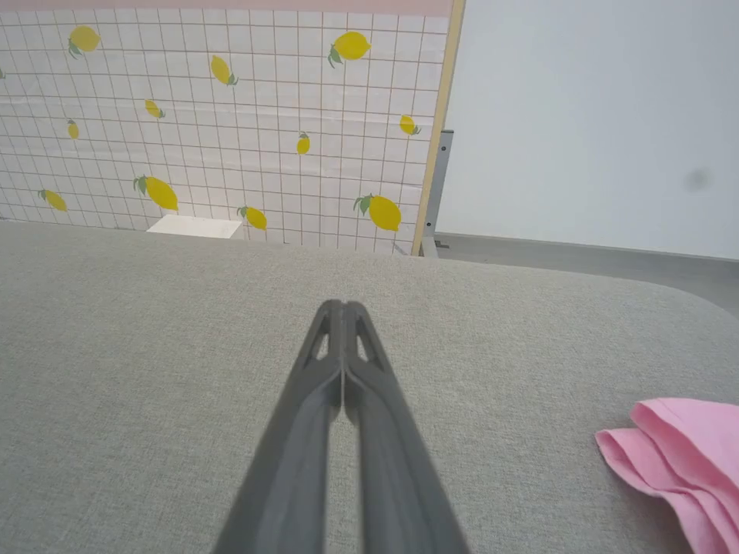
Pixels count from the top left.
Let me know the depth of the spot at pixel (402, 310). Answer in centimetres. Format: JSON -> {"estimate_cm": 34.9}
Estimate the true distance between the spot at pixel (408, 316) and the spot at pixel (154, 432). Answer in centimetres. Format: JSON -> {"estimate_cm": 21.6}
In terms of distance from the camera, by what margin does the spot at pixel (248, 90) exceed the garment located at (730, 462), in centimetres? Format: JSON -> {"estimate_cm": 51.0}
What's the range from the camera to the spot at pixel (239, 147), in centimetres? Format: JSON -> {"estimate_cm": 77.9}
What's the as-the-crow-flies distance from the spot at pixel (448, 33) to the garment located at (730, 462), in centimetres? Format: JSON -> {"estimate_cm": 68.5}
Now determine: the spot at pixel (408, 316) or the spot at pixel (273, 192), which is farther from the camera? Format: JSON -> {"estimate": "spot at pixel (273, 192)"}
